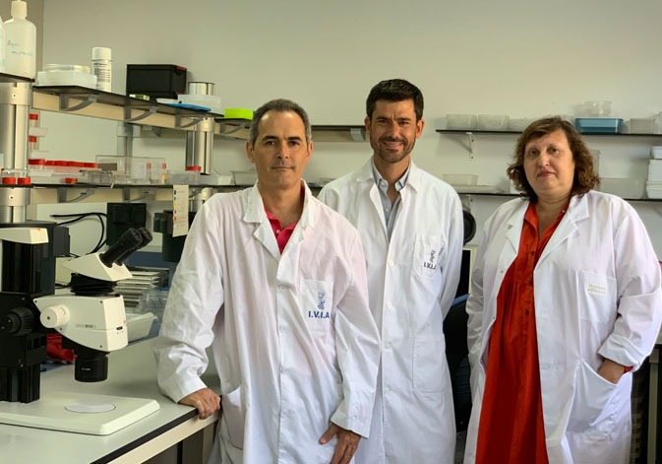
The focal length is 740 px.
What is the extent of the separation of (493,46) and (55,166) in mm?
2430

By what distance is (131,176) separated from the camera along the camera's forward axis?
3066 millimetres

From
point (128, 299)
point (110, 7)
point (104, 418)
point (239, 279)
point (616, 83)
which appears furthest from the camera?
point (110, 7)

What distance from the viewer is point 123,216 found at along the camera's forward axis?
3.64 m

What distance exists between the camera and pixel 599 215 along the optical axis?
212cm

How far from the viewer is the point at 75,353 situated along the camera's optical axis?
167 centimetres

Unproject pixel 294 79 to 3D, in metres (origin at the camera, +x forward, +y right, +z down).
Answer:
(4.30, -0.21, -0.88)

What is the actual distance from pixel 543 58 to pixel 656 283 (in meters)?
2.18

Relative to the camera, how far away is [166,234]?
3.00 meters

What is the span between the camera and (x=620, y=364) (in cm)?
202

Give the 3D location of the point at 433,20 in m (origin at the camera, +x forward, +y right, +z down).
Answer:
(4.07, 0.56, -1.16)

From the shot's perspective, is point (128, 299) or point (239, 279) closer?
point (239, 279)

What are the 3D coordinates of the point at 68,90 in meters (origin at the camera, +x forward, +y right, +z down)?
(2.56, -0.91, -0.49)

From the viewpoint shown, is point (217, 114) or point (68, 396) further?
point (217, 114)

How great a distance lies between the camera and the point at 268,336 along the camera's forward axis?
1.81 meters

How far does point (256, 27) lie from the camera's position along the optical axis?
435cm

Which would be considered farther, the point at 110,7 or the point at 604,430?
the point at 110,7

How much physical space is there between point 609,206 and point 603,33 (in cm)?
209

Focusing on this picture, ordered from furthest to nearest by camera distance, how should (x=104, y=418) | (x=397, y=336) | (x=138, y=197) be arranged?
(x=138, y=197), (x=397, y=336), (x=104, y=418)

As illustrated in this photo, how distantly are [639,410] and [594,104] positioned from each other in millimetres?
1628

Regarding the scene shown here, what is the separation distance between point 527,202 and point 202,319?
1.09 m

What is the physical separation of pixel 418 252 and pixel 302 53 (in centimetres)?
237

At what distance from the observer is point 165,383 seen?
1764 millimetres
